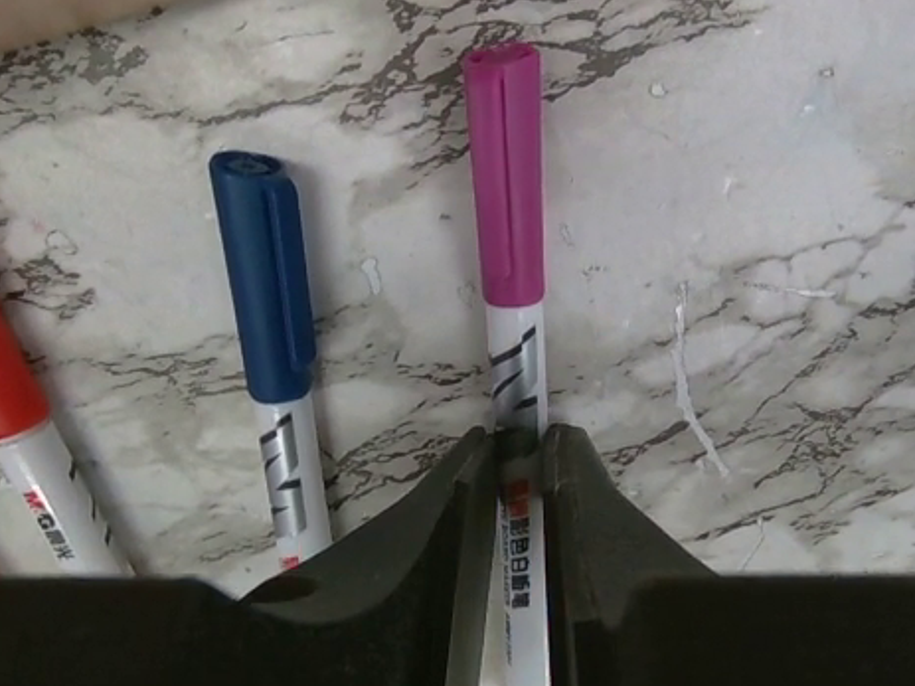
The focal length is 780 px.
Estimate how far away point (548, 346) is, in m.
0.15
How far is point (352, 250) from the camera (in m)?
0.14
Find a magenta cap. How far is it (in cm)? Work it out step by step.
Pixel: (504, 74)
Opposite edges: (500, 46), (518, 305)
Span in the image = √((518 - 500)² + (305 - 46)²) = 260 px
Real span ≈ 4.1 cm
Distance from the camera = focal length · real span / span in the image = 780 · 4.1 / 260 = 12.3 cm
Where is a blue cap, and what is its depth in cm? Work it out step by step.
Pixel: (255, 192)
Opposite edges: (248, 152), (289, 400)
Span in the image = √((289 - 248)² + (400 - 152)²) = 251 px
Real span ≈ 4.2 cm
Distance from the camera = focal length · real span / span in the image = 780 · 4.2 / 251 = 13.1 cm
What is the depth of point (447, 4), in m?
0.12
